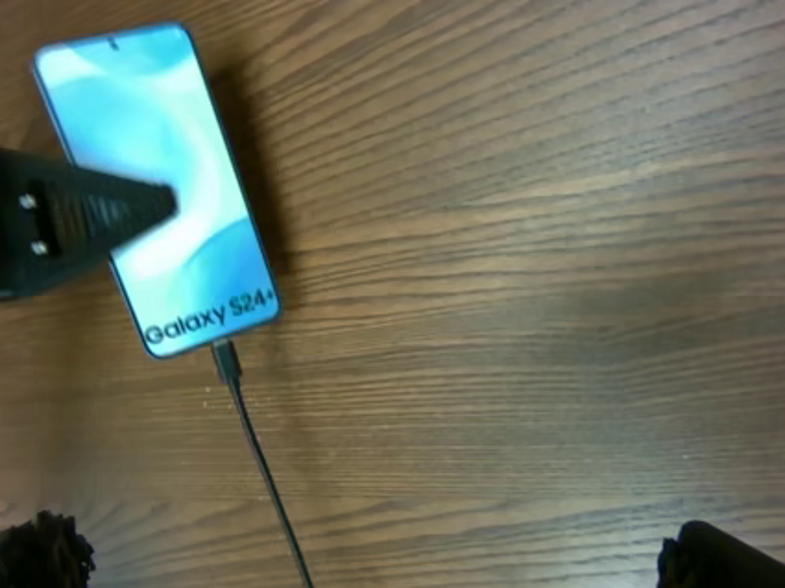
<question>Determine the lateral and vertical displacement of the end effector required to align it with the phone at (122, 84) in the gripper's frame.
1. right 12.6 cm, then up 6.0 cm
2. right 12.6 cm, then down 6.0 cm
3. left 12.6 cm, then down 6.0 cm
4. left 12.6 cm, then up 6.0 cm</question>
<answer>4</answer>
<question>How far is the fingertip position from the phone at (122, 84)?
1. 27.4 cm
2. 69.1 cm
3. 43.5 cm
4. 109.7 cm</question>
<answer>1</answer>
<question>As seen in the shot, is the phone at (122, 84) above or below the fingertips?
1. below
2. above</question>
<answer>2</answer>
